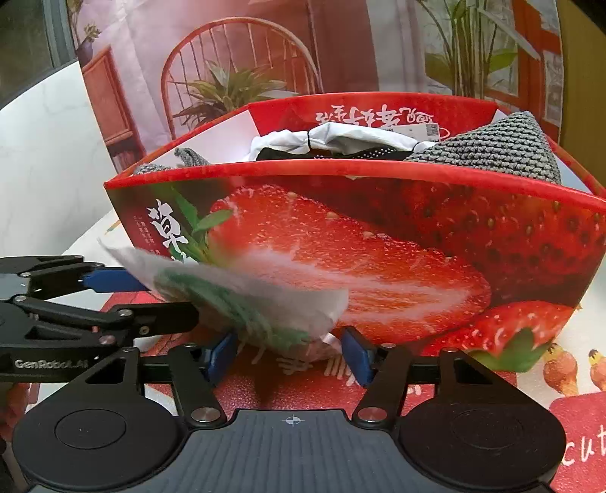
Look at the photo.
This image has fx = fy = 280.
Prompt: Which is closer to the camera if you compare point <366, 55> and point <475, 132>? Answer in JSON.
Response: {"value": "point <475, 132>"}

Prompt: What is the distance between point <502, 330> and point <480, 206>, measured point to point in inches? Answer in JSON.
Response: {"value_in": 3.1}

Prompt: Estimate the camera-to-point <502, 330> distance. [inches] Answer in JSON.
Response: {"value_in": 4.7}

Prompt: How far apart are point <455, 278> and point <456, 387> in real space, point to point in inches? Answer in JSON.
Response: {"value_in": 2.5}

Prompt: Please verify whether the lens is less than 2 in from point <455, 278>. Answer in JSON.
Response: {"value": false}

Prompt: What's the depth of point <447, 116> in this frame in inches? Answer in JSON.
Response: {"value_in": 9.4}

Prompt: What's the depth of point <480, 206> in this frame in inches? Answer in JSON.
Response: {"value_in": 3.4}

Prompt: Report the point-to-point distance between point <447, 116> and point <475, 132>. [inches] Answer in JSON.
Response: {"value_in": 6.7}

